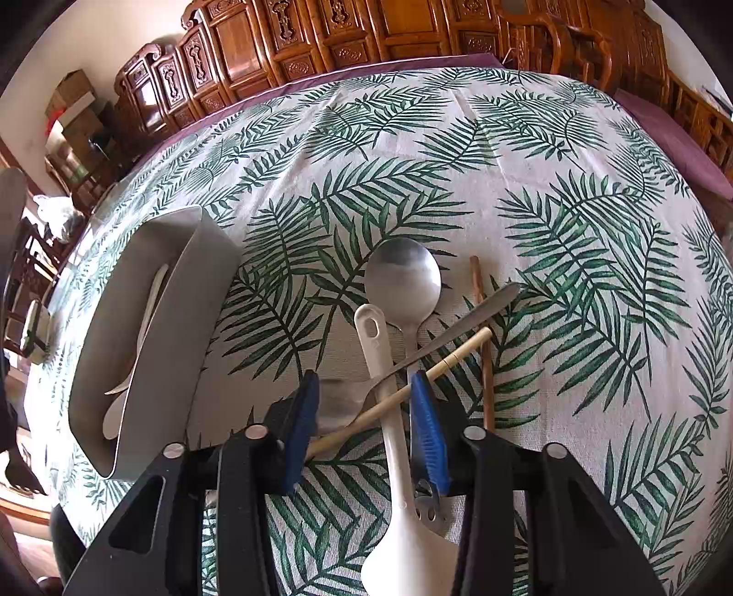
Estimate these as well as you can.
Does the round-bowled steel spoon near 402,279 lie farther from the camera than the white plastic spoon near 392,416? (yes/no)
yes

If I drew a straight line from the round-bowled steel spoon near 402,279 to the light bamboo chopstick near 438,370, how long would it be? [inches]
2.0 inches

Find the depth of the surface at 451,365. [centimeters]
13.5 centimeters

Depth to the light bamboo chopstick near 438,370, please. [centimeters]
13.4 centimeters

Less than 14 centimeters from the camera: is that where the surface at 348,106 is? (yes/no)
no

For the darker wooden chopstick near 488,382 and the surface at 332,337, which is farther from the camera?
the surface at 332,337

